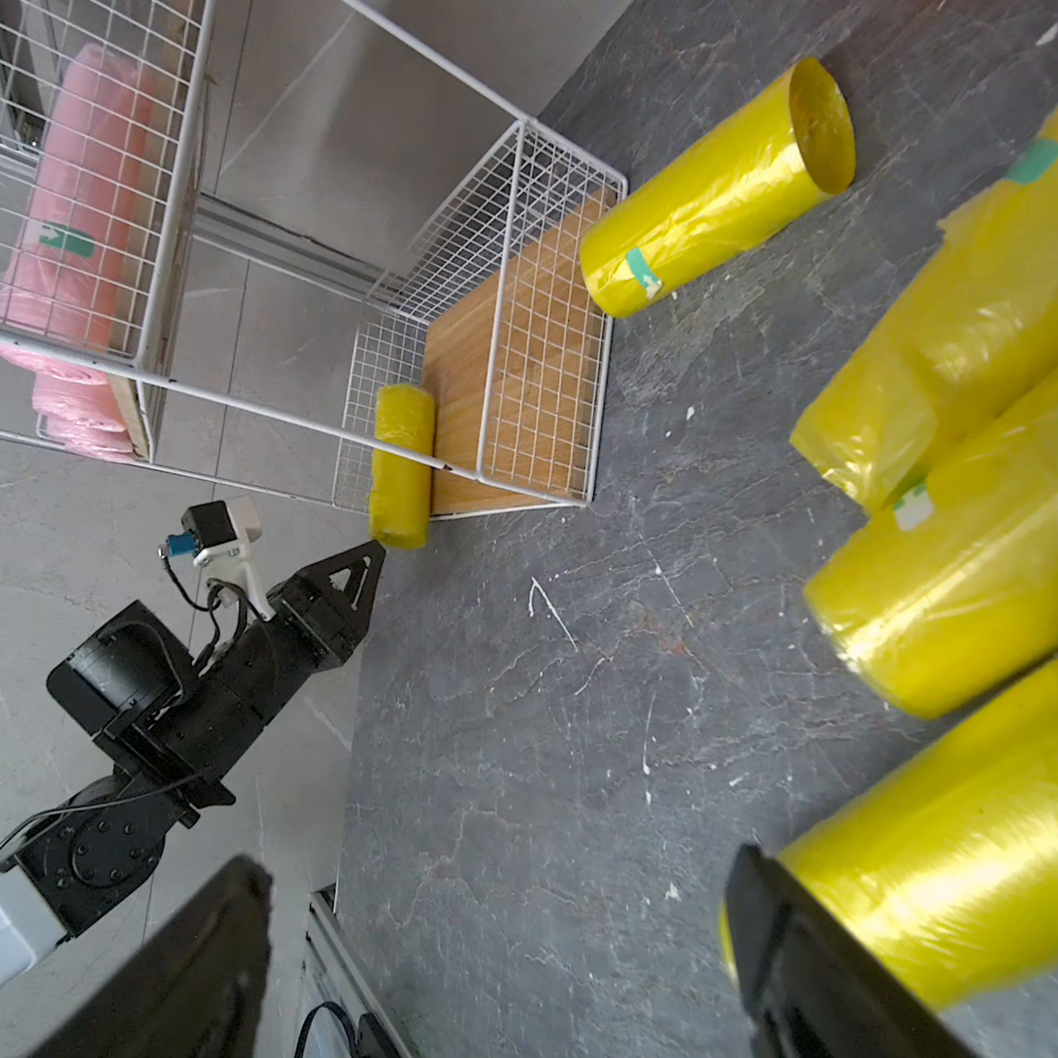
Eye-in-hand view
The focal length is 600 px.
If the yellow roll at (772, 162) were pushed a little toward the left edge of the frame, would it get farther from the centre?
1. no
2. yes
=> 1
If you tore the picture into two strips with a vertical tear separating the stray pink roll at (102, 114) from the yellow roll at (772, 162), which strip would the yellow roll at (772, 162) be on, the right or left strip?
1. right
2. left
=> 1
